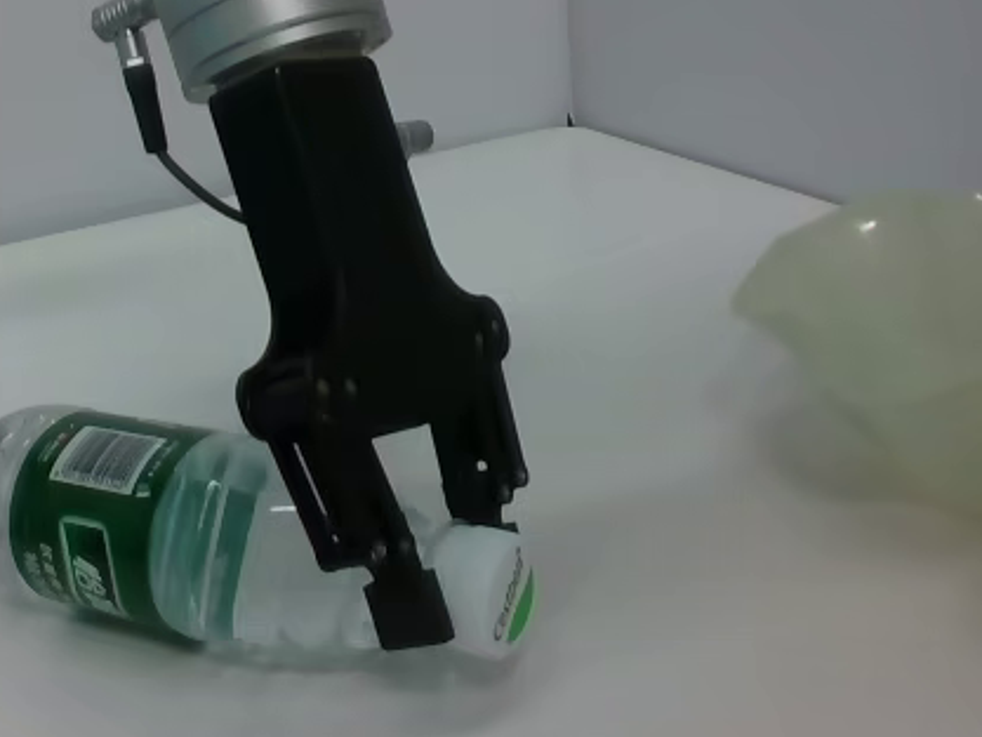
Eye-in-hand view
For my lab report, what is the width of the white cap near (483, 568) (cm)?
2.4 cm
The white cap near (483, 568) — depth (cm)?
35.7 cm
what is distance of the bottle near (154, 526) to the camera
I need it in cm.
38.6 cm
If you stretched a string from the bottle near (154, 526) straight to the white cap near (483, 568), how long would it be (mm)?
91 mm
